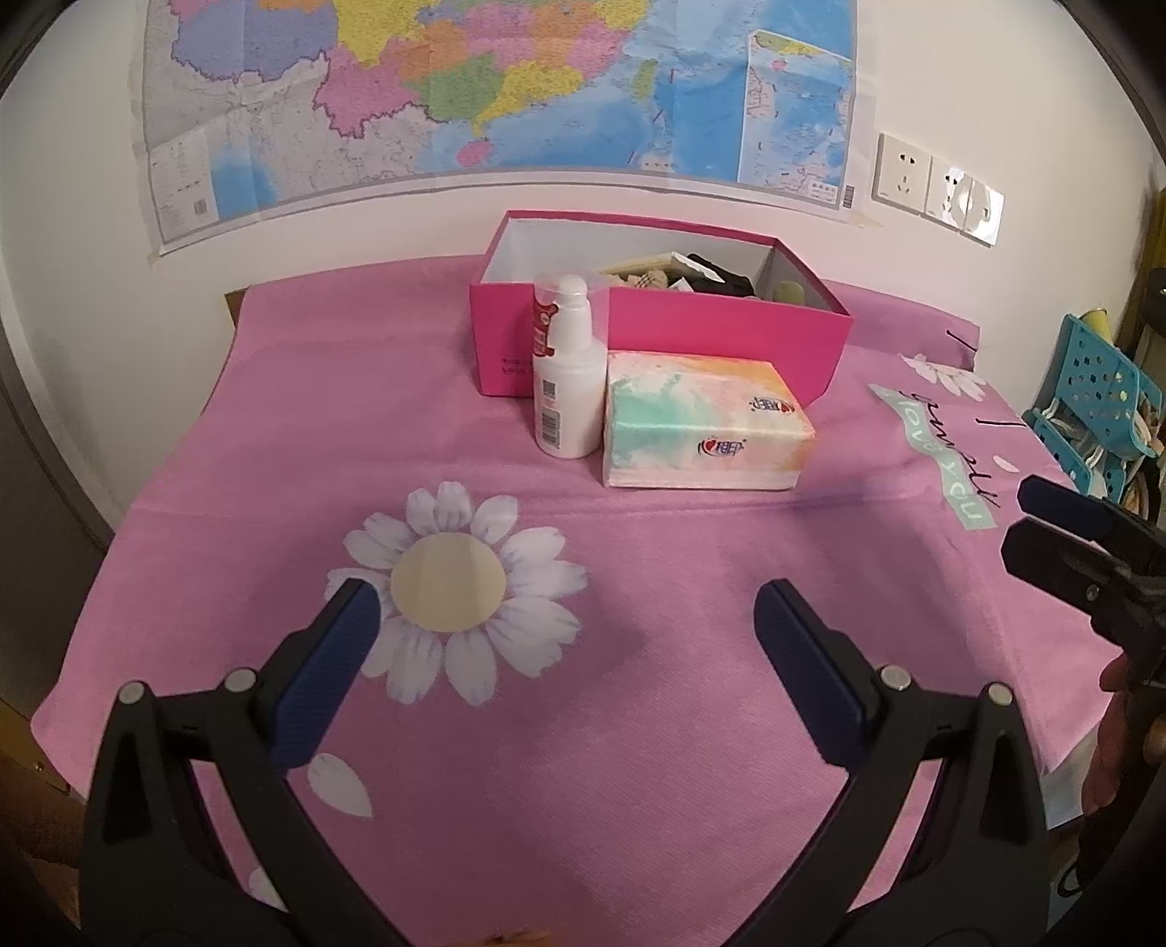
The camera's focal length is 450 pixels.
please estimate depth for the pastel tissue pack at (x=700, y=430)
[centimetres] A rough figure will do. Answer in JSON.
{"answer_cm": 24}
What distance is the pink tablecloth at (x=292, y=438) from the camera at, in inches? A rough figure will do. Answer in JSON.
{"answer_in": 12}
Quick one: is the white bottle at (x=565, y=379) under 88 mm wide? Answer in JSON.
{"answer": true}
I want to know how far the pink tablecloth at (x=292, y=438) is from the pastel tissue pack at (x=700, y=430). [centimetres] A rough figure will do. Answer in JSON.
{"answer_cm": 30}
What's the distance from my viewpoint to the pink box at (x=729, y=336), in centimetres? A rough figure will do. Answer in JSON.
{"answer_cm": 29}
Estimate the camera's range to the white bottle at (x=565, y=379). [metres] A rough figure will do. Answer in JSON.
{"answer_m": 0.26}
